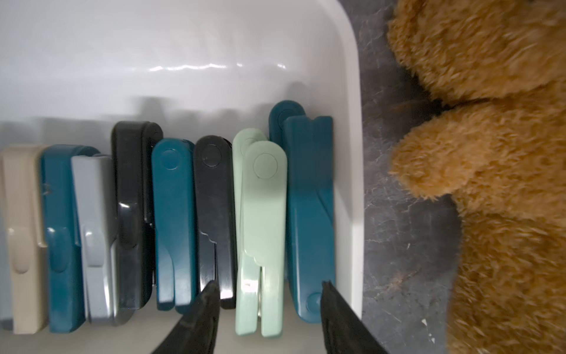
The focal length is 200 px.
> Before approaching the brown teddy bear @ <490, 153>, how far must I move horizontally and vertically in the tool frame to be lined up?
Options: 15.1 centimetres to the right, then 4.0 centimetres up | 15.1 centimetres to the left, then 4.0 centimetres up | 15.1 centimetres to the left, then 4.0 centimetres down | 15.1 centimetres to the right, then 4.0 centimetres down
15.1 centimetres to the right, then 4.0 centimetres up
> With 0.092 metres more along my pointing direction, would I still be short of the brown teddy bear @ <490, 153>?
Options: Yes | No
No
